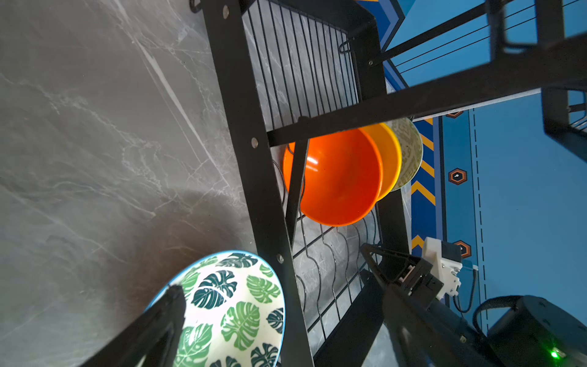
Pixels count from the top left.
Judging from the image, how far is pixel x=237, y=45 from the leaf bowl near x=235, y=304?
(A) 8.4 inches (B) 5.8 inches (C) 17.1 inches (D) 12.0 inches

A

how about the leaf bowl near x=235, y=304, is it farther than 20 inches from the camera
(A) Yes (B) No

B

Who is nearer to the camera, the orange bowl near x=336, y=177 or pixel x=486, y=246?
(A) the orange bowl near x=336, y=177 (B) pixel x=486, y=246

A

